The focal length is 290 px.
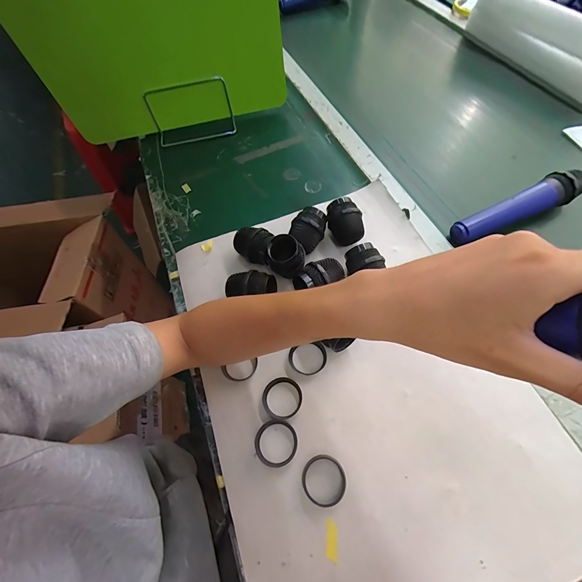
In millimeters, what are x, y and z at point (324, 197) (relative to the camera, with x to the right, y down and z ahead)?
(55, -152, 474)

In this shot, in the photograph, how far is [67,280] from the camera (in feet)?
2.451

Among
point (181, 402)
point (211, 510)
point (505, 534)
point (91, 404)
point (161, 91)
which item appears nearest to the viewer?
point (91, 404)

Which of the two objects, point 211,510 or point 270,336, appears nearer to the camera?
point 270,336

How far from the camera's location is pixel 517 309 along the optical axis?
0.141m

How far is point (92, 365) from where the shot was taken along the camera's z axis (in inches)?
8.90

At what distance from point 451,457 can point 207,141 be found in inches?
24.99

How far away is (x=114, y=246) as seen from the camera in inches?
32.36

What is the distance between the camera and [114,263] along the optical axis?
81.3 centimetres

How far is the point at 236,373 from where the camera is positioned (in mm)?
350

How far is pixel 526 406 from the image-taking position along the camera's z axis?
1.023ft

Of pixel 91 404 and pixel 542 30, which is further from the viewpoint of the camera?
pixel 542 30

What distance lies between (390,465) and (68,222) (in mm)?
959

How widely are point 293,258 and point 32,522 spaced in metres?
0.324

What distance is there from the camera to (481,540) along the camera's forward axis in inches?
10.23

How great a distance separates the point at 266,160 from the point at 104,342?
419mm

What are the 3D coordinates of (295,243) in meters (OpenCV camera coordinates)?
(0.006, -0.058, 0.360)

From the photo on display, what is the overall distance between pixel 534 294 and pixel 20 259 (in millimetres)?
1208

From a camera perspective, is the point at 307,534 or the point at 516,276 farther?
the point at 307,534

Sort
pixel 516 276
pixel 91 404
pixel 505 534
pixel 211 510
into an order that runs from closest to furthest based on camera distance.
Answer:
pixel 516 276 < pixel 91 404 < pixel 505 534 < pixel 211 510

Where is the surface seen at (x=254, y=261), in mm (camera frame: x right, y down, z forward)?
(-51, -42, 407)

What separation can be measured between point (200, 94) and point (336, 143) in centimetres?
28.6

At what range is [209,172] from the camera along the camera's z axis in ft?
1.725
